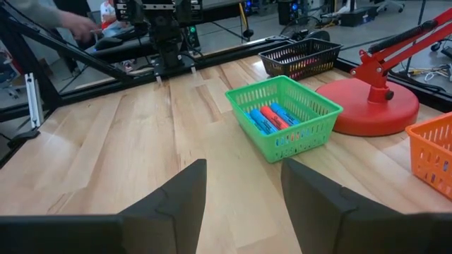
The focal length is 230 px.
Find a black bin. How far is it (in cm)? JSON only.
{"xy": [299, 60], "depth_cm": 47.9}
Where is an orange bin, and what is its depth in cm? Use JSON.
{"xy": [431, 132], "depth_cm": 24.1}
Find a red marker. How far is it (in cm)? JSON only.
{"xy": [267, 112], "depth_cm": 38.1}
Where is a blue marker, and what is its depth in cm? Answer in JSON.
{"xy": [286, 116], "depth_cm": 36.1}
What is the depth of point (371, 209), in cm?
6.0
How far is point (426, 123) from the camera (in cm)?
23.4
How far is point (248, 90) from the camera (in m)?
0.393
